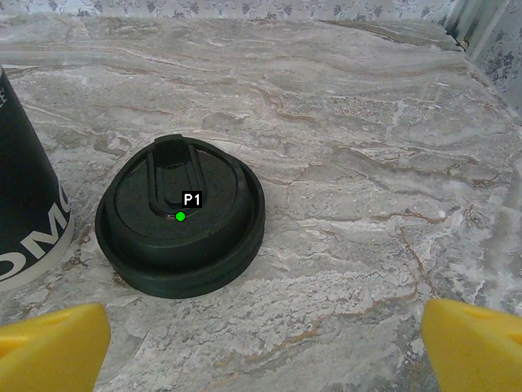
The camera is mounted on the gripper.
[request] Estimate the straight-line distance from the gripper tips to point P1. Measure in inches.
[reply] 3.0 inches
